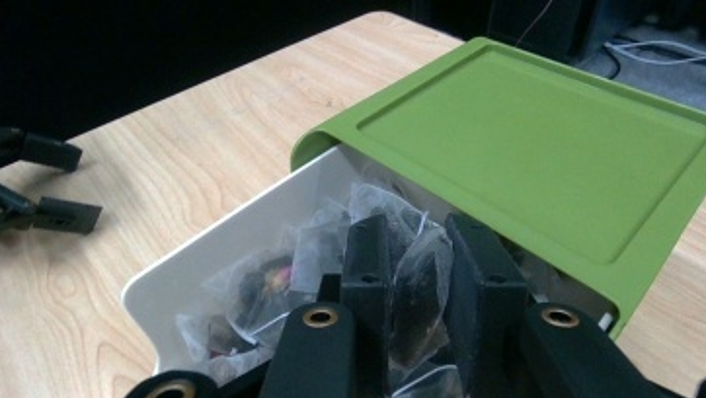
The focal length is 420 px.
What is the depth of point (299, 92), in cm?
45.7
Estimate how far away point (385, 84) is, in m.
0.457
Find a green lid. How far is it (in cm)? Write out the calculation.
Location: (582, 162)
Opposite edges: (394, 83), (680, 231)
Span in the image = √((680 − 394)² + (231 − 83)²) = 322 px
Real span ≈ 13.7 cm
Distance from the camera = focal length × real span ÷ span in the image = 420 × 13.7 ÷ 322 = 17.9 cm
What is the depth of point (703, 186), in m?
0.153
